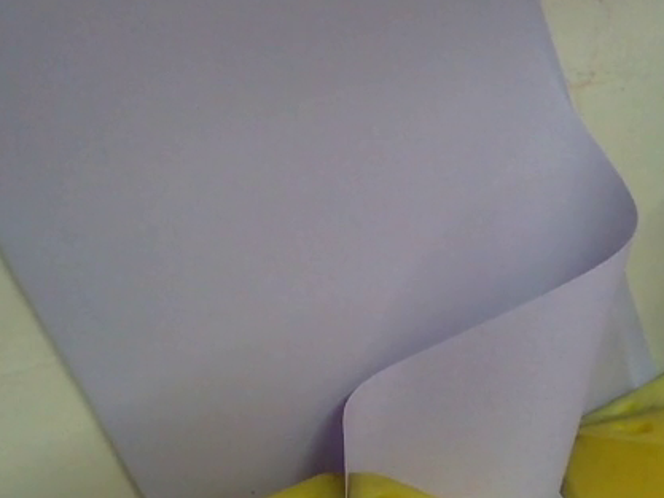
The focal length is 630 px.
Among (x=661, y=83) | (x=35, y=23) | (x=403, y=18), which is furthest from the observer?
(x=661, y=83)

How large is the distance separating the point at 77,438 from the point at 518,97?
9.2 centimetres

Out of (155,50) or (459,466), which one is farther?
(459,466)

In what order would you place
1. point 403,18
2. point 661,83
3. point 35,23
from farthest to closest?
1. point 661,83
2. point 403,18
3. point 35,23

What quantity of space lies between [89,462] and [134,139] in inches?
1.74

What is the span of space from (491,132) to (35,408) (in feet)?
0.279

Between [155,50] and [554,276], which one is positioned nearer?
[155,50]

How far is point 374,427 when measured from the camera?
10.2 cm

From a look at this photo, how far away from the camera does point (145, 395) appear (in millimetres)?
87

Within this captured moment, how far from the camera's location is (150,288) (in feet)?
0.285

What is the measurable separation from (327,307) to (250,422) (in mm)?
21

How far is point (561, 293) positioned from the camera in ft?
0.391

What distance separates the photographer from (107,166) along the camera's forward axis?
84 mm

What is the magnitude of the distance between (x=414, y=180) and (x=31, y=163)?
0.190 feet

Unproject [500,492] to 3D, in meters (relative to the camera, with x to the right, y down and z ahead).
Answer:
(0.031, 0.045, 0.113)

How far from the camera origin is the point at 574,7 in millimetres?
121

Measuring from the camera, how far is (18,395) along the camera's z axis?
8.0 cm

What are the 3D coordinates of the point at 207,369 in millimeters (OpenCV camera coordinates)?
(-18, 18, 90)

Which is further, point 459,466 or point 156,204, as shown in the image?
point 459,466

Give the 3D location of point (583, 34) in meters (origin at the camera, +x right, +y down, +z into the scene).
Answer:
(0.049, -0.042, 0.122)

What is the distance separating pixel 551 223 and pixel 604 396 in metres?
0.039

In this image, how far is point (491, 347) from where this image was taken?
0.370ft

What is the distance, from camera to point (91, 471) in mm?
84
